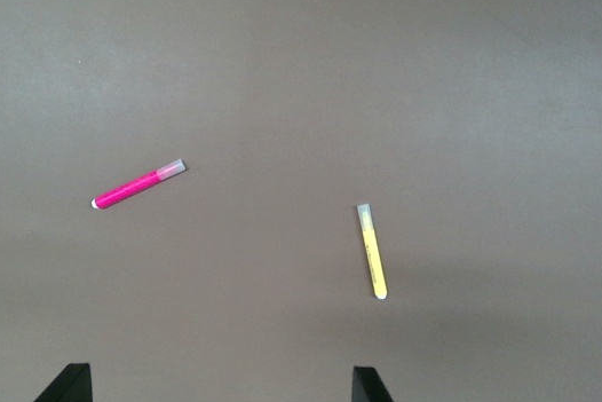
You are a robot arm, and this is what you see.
Before approaching the magenta-pink pen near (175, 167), the arm must first move 9.0 centimetres to the left and 7.2 centimetres up.
Along the gripper's pointing direction, the magenta-pink pen lies ahead of the fingertips by 42.7 centimetres.
